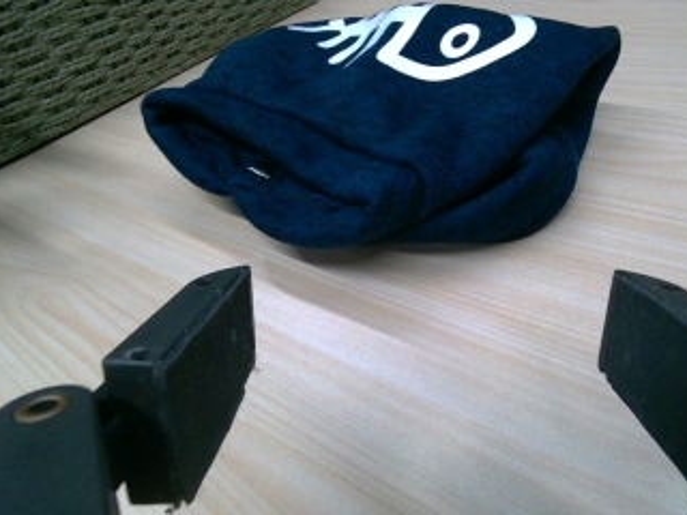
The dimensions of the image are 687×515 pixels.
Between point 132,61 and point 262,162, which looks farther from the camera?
point 132,61

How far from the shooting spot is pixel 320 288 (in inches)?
7.50

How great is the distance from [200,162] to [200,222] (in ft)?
0.115

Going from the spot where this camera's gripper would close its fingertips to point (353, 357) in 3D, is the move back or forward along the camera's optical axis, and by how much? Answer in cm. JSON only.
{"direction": "forward", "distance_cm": 5.2}

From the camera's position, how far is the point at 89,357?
0.627ft

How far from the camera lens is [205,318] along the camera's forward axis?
0.249 feet

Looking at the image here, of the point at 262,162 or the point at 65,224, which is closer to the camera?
the point at 262,162

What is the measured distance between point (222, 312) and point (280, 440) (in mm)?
82

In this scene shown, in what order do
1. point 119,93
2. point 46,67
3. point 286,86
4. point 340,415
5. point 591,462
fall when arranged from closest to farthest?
point 591,462 → point 340,415 → point 286,86 → point 46,67 → point 119,93

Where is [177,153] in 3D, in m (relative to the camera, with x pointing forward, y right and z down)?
(0.226, -0.077, -0.049)

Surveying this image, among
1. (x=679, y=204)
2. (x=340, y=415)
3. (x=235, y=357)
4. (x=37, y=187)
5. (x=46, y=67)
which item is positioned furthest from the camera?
(x=46, y=67)

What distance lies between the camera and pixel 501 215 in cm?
17.1

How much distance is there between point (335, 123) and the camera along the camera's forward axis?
211 millimetres

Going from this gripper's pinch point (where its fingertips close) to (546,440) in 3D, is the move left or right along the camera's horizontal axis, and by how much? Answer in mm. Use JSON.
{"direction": "right", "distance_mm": 39}

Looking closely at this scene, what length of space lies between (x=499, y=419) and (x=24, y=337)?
0.195 meters

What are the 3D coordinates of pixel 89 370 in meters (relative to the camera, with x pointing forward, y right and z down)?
(0.186, -0.096, 0.043)

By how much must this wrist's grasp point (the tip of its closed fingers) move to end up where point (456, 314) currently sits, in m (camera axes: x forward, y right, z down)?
(0.055, 0.023, 0.014)

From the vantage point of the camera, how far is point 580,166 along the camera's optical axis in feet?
0.696

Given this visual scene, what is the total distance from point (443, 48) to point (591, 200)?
102 mm

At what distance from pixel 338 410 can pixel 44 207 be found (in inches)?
9.37

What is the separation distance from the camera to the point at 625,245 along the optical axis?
0.564 ft

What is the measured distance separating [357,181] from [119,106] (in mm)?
297

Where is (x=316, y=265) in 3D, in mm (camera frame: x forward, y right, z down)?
(202, -11, 3)

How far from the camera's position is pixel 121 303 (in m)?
0.211

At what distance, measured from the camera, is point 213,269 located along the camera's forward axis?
214 mm

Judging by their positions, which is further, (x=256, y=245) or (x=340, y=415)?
(x=256, y=245)

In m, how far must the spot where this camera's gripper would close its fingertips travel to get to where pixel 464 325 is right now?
0.059
